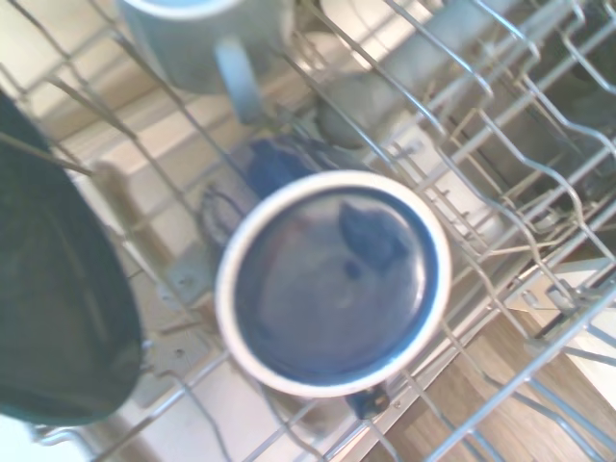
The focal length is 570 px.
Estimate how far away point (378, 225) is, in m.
0.200
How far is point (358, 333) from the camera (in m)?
0.209
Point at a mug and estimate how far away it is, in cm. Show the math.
Pixel: (334, 280)
Opposite edges: (229, 349), (436, 218)
Size in the image = sqrt((436 - 229)**2 + (349 - 218)**2) = 245 px
Real size ~ 8.3 cm
Distance from the camera = focal length * real size / size in the image = 570 * 8.3 / 245 = 19.3 cm
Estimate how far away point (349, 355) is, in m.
0.210
